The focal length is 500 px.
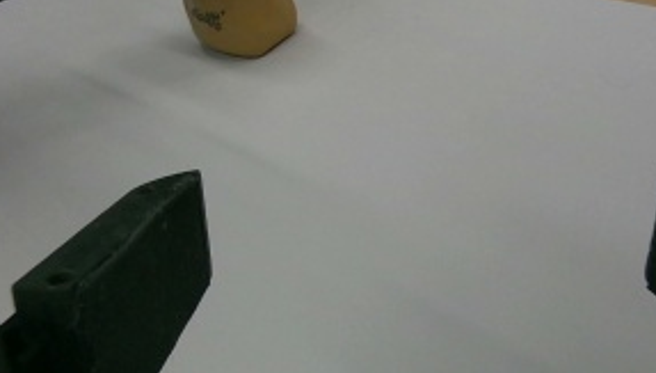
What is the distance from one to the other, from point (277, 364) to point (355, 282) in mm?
47

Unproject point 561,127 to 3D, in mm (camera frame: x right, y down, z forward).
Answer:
(133, -34, 269)

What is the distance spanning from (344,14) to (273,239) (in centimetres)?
23.5

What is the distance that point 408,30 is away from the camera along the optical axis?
374 mm

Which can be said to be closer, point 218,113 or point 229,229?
point 229,229

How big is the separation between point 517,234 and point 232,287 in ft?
0.44

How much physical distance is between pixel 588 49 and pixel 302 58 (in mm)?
203

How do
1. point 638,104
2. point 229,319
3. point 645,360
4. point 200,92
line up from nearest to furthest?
point 645,360 < point 229,319 < point 638,104 < point 200,92

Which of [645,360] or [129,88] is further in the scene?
[129,88]

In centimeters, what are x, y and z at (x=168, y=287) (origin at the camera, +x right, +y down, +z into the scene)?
(-2.4, 1.5, 8.1)

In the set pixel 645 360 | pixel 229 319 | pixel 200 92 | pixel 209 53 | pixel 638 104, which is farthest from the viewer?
pixel 209 53

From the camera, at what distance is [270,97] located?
338 millimetres

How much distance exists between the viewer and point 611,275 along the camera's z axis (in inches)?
7.91

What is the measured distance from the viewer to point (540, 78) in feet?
1.00

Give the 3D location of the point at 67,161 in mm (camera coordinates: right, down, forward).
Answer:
(-160, -16, 326)

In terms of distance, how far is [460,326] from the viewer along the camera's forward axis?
0.654ft

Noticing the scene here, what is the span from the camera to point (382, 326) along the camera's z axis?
0.21 meters

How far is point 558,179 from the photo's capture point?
0.796 feet

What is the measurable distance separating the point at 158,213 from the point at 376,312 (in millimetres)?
148

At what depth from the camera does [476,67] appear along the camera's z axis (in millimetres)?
324

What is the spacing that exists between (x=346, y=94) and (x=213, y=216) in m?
0.12

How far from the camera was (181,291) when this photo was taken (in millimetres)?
85

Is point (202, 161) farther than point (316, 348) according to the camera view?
Yes
